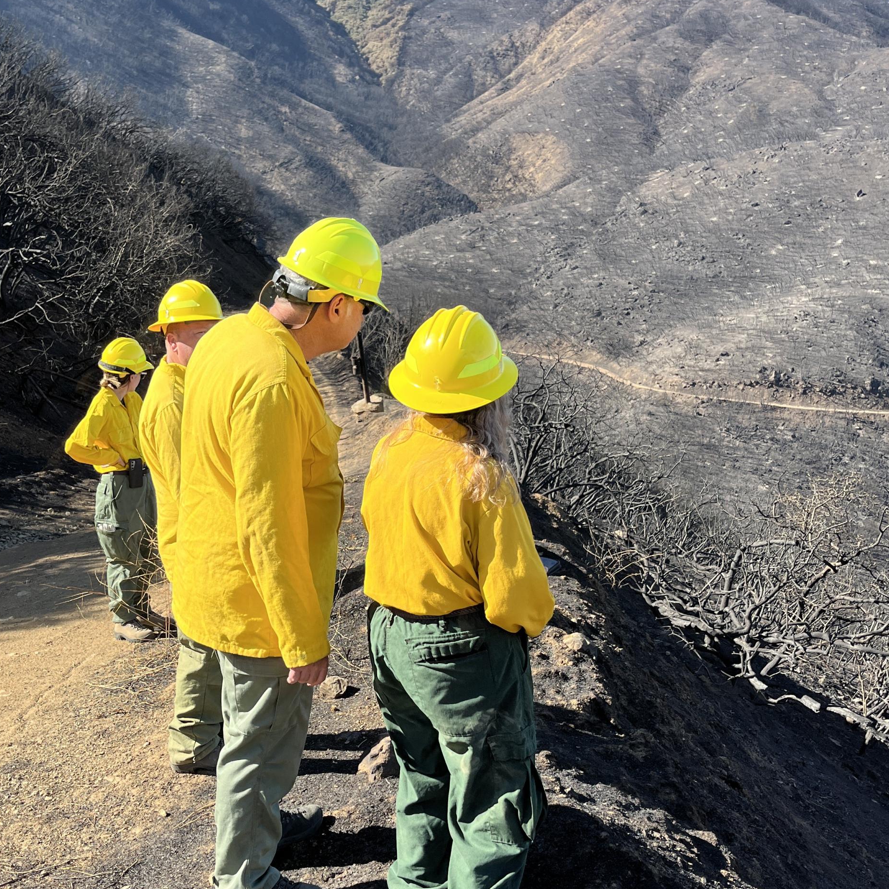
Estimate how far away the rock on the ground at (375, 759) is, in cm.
343.0
